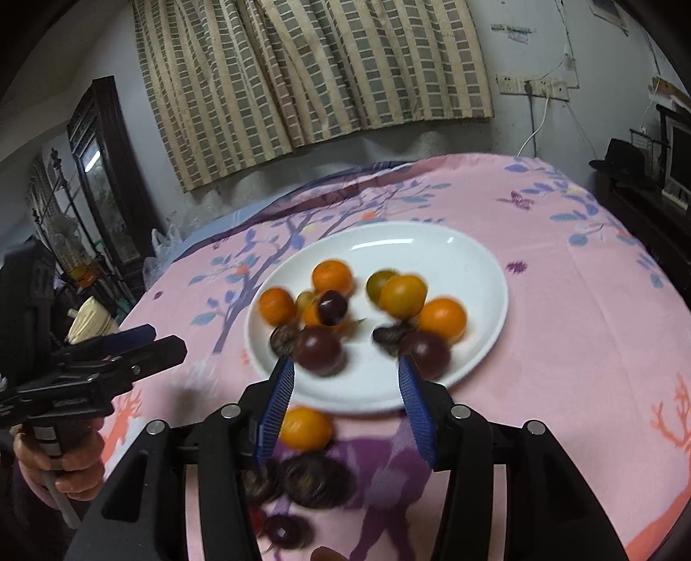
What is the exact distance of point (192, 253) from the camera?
21.96 inches

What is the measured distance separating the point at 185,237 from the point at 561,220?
1.382 metres

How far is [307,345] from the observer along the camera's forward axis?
0.201 meters

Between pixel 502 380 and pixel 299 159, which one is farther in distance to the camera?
pixel 299 159

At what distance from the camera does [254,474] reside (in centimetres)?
14.8

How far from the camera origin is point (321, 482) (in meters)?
0.136

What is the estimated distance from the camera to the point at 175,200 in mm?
1244

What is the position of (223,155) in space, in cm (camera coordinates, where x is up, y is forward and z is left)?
(64.0, 100.9, 57.2)

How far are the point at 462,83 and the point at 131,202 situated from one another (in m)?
1.727

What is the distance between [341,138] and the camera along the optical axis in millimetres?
941

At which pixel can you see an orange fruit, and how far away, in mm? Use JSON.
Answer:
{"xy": [305, 428], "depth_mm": 159}

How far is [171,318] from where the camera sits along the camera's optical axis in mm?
371

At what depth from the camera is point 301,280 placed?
0.326 metres

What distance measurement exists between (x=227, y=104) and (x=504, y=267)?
1.097 meters

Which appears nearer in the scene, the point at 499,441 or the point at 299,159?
the point at 499,441

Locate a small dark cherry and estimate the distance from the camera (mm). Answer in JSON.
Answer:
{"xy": [331, 307], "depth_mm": 218}

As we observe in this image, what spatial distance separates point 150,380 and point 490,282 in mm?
420

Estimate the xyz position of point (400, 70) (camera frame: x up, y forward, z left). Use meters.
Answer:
(0.795, 0.682, -0.191)

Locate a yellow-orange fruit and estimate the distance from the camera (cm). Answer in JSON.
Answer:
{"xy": [403, 296], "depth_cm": 20.8}

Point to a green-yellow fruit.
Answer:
(380,281)

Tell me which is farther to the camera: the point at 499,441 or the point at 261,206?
the point at 261,206
